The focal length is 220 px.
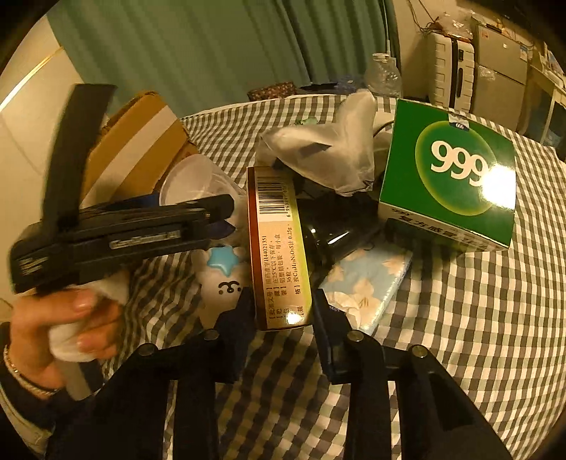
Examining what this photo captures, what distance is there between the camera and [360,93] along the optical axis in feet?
0.392

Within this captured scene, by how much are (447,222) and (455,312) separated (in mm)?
81

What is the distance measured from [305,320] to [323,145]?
9.4 centimetres

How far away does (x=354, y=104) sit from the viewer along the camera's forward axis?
0.387ft

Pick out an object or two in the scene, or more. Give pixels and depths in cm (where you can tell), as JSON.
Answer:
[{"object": "floral tissue pack", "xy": [368, 283]}, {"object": "white bag", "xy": [329, 156], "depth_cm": 11.3}]

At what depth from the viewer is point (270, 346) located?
164mm

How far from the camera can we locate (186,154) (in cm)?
32.1

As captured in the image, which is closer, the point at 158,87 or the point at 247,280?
the point at 247,280

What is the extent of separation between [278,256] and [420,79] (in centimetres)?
192.6

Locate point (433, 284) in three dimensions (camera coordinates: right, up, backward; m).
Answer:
(0.121, -0.037, -0.142)

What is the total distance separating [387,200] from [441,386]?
105 mm

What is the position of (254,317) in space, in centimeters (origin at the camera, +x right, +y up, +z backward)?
(-1.4, -3.8, -10.0)

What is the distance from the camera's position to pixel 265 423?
0.127 meters

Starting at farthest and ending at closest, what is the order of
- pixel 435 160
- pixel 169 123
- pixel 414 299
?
pixel 169 123, pixel 414 299, pixel 435 160

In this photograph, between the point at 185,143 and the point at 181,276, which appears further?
the point at 185,143

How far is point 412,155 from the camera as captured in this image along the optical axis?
0.378 ft

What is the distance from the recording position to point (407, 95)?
127.8 centimetres

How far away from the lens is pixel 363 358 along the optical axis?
0.064 meters
